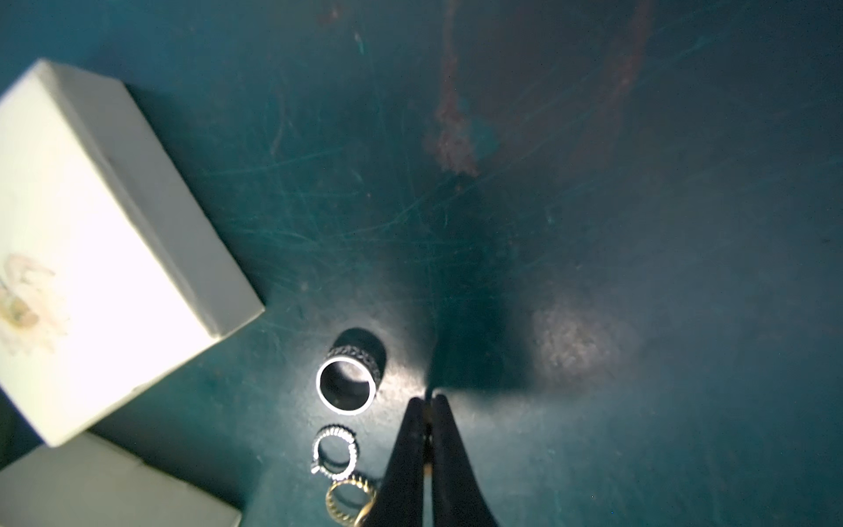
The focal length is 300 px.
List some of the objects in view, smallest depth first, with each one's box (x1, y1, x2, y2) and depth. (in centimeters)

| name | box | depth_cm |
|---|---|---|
| silver ring | [316, 345, 382, 415] | 10.9 |
| silver ring | [311, 425, 358, 481] | 11.8 |

